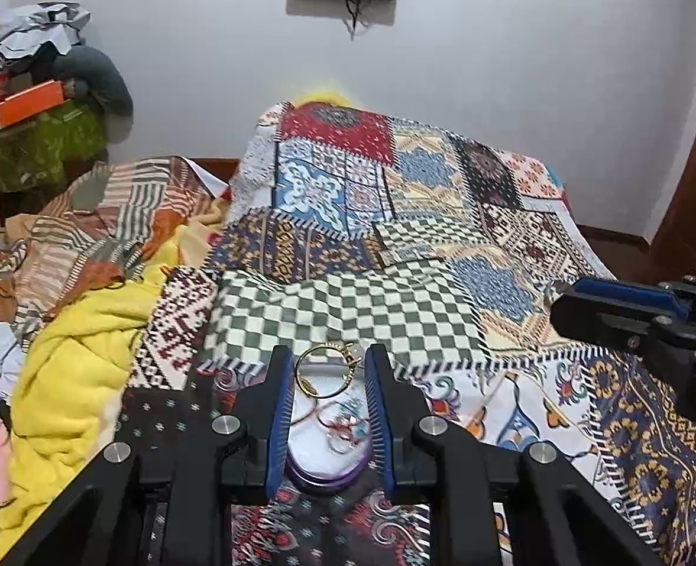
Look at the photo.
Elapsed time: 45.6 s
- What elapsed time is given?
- The elapsed time given is 45.6 s.
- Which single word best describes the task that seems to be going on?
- Sorting
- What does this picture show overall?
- A gripper holds a gold-colored ring-shaped piece above a round container of small items on a bed covered with patchwork-patterned fabric.
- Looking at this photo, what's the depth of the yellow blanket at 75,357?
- approx. 30.0 cm
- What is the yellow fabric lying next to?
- The yellow fabric is next to the multicolored patchwork-patterned cover.
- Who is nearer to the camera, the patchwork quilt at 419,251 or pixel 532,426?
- pixel 532,426
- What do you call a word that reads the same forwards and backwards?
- A palindrome
